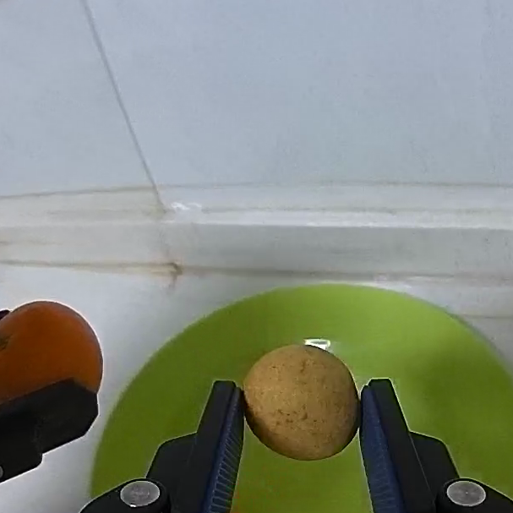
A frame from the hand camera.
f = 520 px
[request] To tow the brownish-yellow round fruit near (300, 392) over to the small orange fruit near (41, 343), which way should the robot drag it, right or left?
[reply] left
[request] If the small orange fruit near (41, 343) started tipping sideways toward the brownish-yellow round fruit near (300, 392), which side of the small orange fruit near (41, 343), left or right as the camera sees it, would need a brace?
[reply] right
